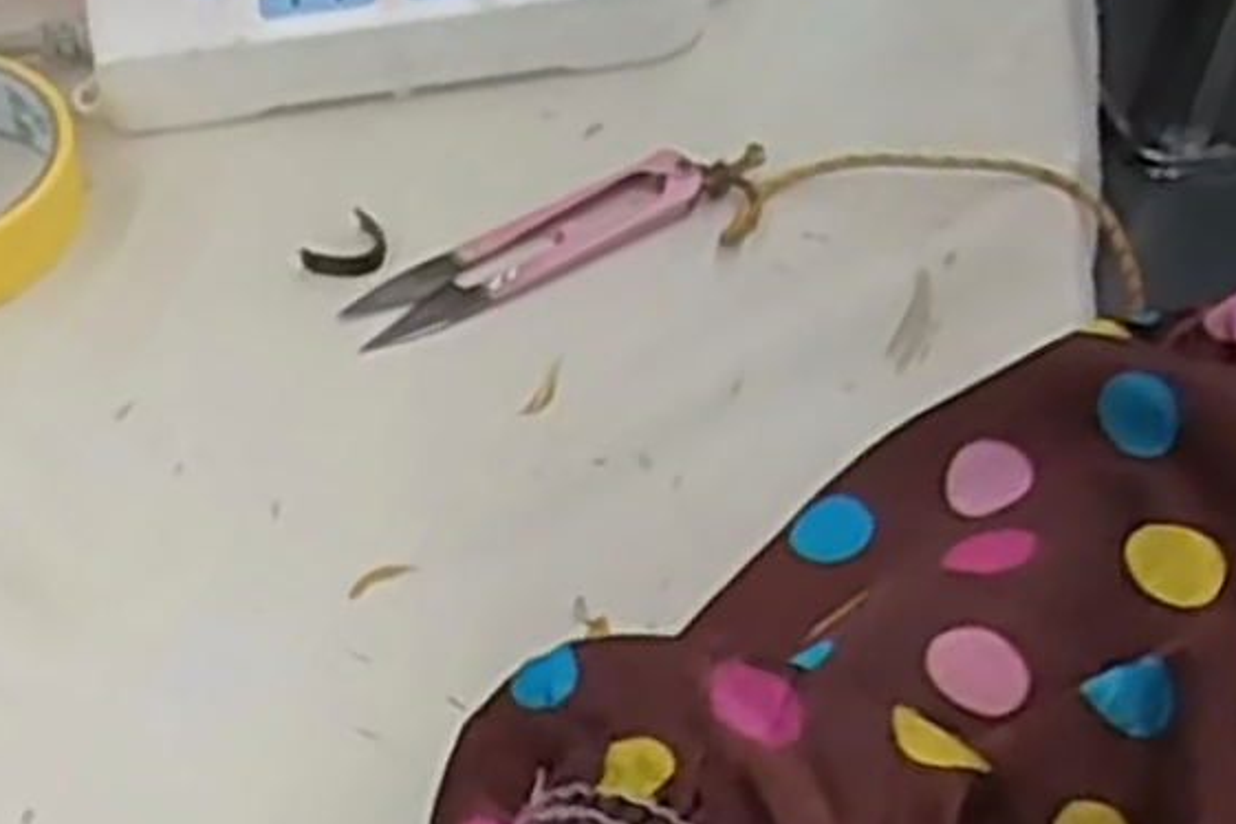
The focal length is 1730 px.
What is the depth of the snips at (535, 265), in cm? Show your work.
Opposite edges: (363, 345), (728, 175)
Real size ≈ 10.8 cm
Size in pixels = sqrt((728 - 363)^2 + (345 - 175)^2) = 403 px
Depth = focal length * real size / size in pixels = 1730 * 10.8 / 403 = 46.4 cm
